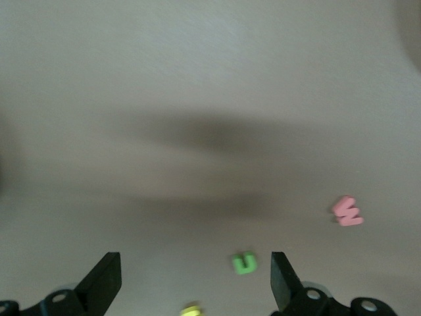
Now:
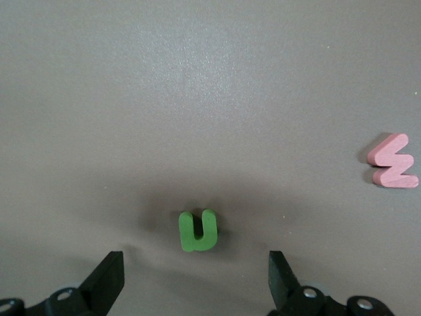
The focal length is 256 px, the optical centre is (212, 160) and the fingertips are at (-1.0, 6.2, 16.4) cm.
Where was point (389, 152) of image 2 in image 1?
[344, 208]
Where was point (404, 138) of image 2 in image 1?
[352, 199]
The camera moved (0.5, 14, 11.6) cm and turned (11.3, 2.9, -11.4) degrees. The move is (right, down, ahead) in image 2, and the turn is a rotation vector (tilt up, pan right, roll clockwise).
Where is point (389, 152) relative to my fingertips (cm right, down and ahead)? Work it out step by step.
In image 1: (344, 208)
Lens distortion: small
Without the rotation = (344, 208) rotated by (-11.3, -2.9, 11.4) degrees = (319, 287)
Shift in y = 287 - 152 = 135 px
Pixels from centre = 287 - 160 = 127 px
Depth = (focal length * move down - pixels from centre * move ahead) / shift = (256 * 14 - 127 * 11.6) / 135 = (3584 - 1473.2) / 135 = 2110.8 / 135 = 15.6 cm
Right of the camera = (x - centre x) * depth / focal length = (389 - 212) * 15.6 / 256 = 10.8 cm
Down from the camera = (y - centre y) * depth / focal length = (152 - 160) * 15.6 / 256 = -0.5 cm
Offset = (right, down, depth) - fingertips = (10.8, -0.5, 15.6) - (-1.0, 6.2, 16.4) = (11.8, -6.7, -0.8) cm
Between the fingers? no
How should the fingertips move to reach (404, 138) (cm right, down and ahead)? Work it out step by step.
In image 1: (352, 199)
Lens distortion: small
Without the rotation = (352, 199) rotated by (-11.3, -2.9, 11.4) degrees = (328, 278)
Shift in y = 278 - 138 = 140 px
Pixels from centre = 278 - 160 = 118 px
Depth = (focal length * move down - pixels from centre * move ahead) / shift = (256 * 14 - 118 * 11.6) / 140 = (3584 - 1368.8) / 140 = 2215.2 / 140 = 15.8 cm
Right of the camera: about 12.0 cm
Down from the camera: about -1.4 cm
Offset = (right, down, depth) - fingertips = (12.0, -1.4, 15.8) - (-1.0, 6.2, 16.4) = (13.0, -7.6, -0.6) cm
Between the fingers? no
